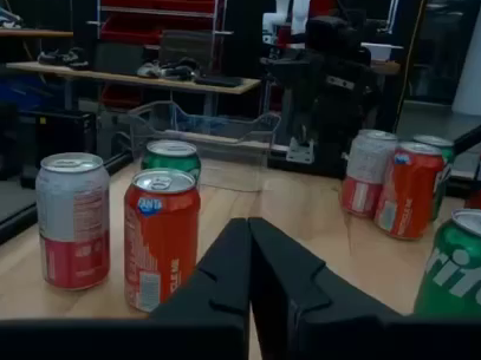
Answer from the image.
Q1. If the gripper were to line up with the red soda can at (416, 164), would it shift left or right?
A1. Confirmed: right.

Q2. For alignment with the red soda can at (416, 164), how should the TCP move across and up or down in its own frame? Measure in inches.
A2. Shift 9.8 in to the right and 4.0 in down.

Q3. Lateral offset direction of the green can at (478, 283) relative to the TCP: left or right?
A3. Right, that's it.

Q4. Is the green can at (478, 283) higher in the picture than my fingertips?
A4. No.

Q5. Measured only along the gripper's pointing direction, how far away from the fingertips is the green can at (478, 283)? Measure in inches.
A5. Roughly 5.2 in.

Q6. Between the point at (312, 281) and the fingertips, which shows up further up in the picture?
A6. The fingertips are further up in the picture.

